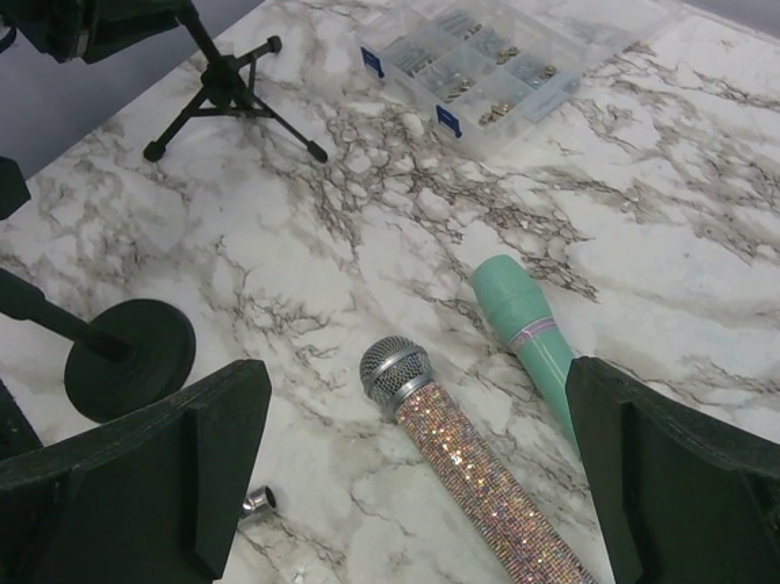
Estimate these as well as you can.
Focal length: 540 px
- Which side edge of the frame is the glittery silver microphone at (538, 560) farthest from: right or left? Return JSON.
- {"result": "left"}
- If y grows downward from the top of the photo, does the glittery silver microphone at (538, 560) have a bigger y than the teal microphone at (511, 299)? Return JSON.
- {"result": "yes"}
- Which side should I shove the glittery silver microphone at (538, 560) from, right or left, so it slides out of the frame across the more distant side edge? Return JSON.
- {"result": "right"}
